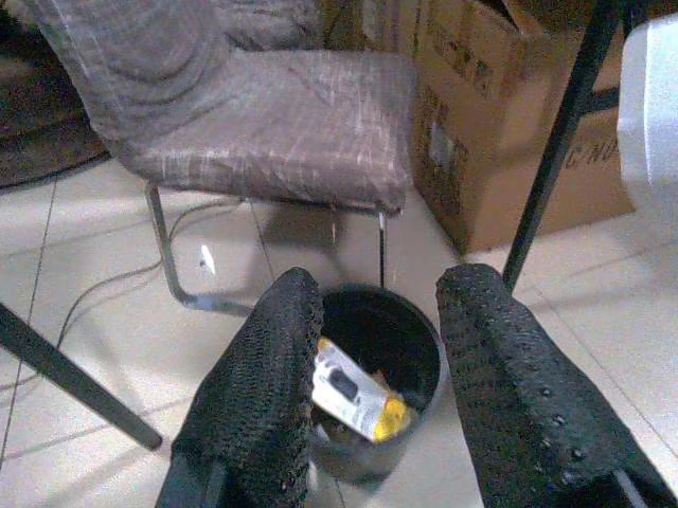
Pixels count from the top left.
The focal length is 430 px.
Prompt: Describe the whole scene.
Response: Two dark, textured gripper fingers reach towards a round bin on a pale tiled floor, with a packet inside it. Behind the bin is a chair with a wrinkled fabric-like cover and metal legs. Cardboard boxes stand to the right of the chair, and a thin cable runs across the floor on the left.

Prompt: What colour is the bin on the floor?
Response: The bin is black.

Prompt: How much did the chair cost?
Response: I can't tell the chair's price from the photo.

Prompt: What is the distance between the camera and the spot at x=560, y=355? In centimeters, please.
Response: 6.7

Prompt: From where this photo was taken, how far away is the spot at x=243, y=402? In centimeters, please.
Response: 6.1

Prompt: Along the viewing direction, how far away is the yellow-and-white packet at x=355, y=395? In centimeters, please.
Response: 69.1

